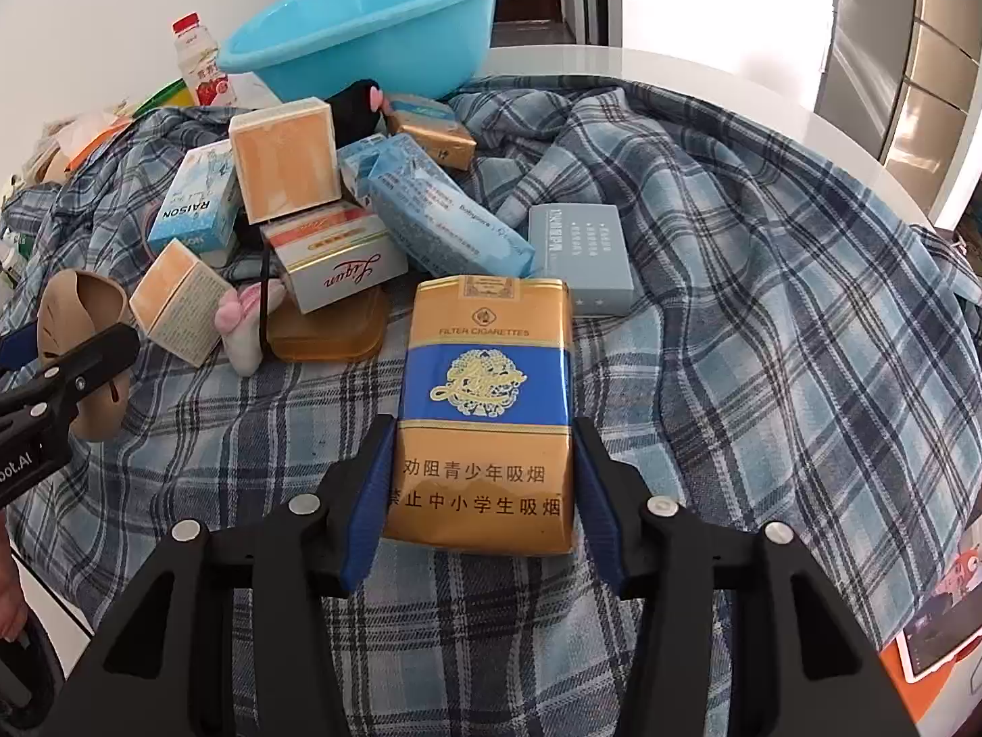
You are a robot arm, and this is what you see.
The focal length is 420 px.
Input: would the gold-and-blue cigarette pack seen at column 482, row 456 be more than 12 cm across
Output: No
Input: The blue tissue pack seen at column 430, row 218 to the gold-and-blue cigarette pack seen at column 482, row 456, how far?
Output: My estimate is 9.1 cm.
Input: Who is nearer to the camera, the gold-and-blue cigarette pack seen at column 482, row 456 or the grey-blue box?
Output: The gold-and-blue cigarette pack is in front.
